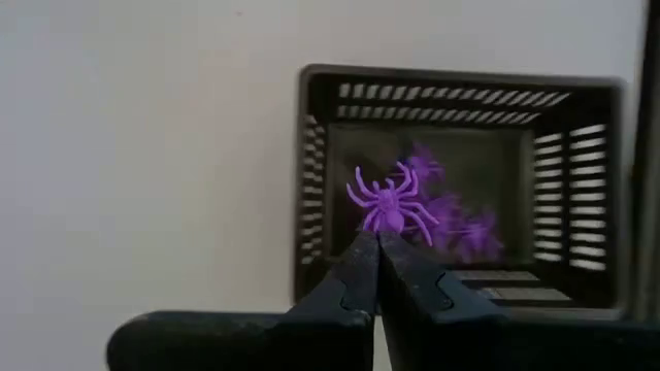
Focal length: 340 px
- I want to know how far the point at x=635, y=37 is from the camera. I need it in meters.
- The camera is 0.21 meters from the point at x=635, y=37.
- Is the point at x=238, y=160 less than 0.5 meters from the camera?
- Yes
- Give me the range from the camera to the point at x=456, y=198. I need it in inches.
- Somewhere near 8 inches.
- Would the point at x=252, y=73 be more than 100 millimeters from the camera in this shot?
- Yes
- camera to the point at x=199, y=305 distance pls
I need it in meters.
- It's about 0.20 meters away.
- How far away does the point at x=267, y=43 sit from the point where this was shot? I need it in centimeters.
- 20 centimeters from the camera.
